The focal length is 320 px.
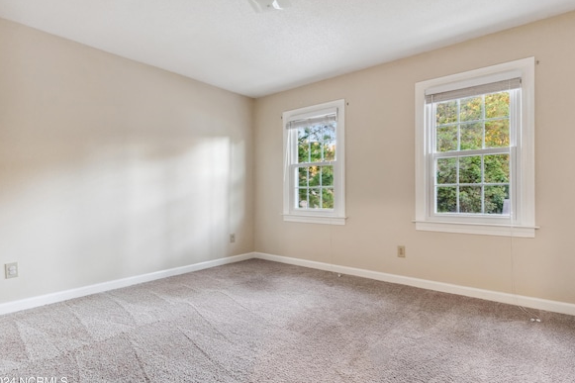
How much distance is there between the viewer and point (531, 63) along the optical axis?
2.65 m

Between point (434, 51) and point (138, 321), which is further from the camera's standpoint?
point (434, 51)

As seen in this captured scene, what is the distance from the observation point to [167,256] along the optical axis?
3.83 meters

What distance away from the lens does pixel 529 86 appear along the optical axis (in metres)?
2.66

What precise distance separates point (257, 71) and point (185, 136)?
1193 mm

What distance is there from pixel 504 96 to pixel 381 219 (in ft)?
5.42

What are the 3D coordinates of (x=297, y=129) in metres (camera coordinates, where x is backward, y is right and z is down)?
(-4.47, 0.14, -0.87)

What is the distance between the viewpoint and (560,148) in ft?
8.31

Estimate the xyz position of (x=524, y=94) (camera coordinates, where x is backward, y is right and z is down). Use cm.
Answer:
(-269, 204, -83)

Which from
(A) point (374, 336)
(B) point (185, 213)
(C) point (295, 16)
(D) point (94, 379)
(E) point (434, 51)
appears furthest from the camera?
(B) point (185, 213)

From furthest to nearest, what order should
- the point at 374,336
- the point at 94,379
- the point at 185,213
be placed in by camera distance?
the point at 185,213 → the point at 374,336 → the point at 94,379

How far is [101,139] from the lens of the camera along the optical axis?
3.29m

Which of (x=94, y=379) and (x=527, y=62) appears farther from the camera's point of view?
(x=527, y=62)

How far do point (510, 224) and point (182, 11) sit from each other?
328 centimetres

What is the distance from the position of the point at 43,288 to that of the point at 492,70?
176 inches

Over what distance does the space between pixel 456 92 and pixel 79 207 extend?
3.80m

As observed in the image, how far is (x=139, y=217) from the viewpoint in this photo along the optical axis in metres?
3.58

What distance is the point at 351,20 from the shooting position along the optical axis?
2648 millimetres

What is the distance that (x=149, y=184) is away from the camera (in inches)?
144

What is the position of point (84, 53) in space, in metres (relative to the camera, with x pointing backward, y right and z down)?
(-3.17, -1.97, -1.34)

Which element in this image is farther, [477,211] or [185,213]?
[185,213]

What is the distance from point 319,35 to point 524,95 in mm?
1858

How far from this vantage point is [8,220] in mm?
2733
